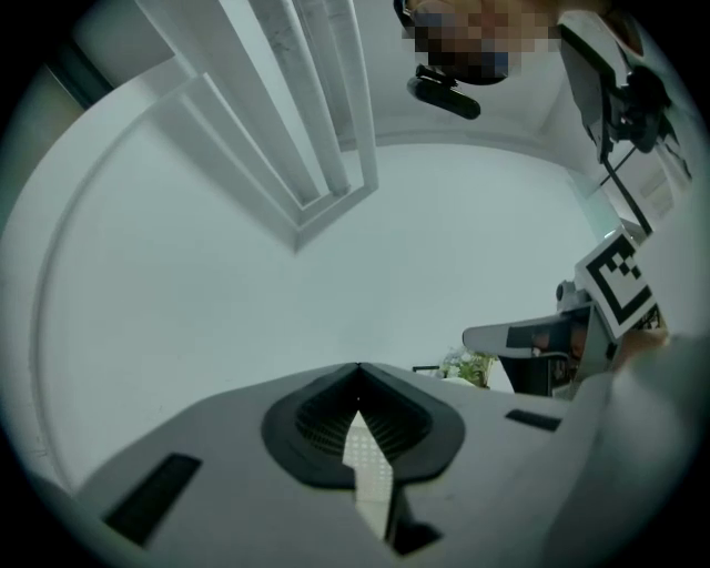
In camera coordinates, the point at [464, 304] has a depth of 69 centimetres.
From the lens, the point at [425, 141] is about 102 centimetres away.
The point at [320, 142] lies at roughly 61 centimetres from the camera.
